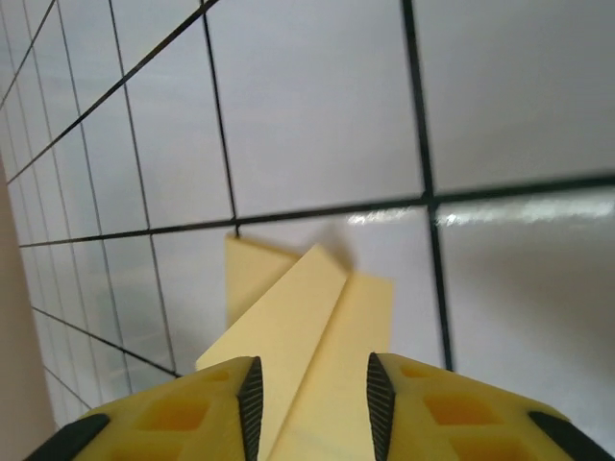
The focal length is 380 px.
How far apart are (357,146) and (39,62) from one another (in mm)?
395

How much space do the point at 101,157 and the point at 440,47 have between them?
0.273 m

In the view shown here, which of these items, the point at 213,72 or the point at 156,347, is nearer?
the point at 213,72

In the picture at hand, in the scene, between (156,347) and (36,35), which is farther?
(36,35)

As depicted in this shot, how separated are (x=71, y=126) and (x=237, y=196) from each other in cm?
24.8

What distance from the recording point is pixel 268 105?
0.507ft

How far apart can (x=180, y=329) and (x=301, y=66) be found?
0.592 feet

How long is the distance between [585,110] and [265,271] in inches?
5.05

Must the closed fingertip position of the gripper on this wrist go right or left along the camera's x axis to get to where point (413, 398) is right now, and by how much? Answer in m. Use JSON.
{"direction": "right", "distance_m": 0.017}

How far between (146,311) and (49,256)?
0.285m

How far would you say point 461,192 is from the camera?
4.19 inches

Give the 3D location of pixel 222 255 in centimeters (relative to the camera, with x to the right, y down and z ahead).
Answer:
(-4.4, 1.1, 19.6)

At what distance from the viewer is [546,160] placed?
0.298 feet

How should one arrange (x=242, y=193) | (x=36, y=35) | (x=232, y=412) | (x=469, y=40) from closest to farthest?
(x=232, y=412)
(x=469, y=40)
(x=242, y=193)
(x=36, y=35)

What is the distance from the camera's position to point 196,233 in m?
0.210

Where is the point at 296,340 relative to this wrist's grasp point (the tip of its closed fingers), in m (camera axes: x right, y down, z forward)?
(-0.007, 0.011, 0.069)

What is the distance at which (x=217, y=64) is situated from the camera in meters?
0.174

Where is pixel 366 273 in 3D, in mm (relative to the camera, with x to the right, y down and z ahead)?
(21, 14, 134)

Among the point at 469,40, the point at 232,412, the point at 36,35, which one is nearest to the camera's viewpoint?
the point at 232,412

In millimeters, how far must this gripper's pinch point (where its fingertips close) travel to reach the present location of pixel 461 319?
49

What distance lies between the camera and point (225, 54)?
16.9cm

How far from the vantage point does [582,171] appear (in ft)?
0.283

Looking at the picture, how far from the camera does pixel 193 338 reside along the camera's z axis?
23.3cm

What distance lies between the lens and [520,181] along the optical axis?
9.6 centimetres

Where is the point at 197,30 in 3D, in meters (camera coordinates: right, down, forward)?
(-0.053, -0.098, 0.180)

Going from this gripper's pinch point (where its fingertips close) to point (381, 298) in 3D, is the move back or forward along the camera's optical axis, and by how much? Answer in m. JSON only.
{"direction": "forward", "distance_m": 0.038}
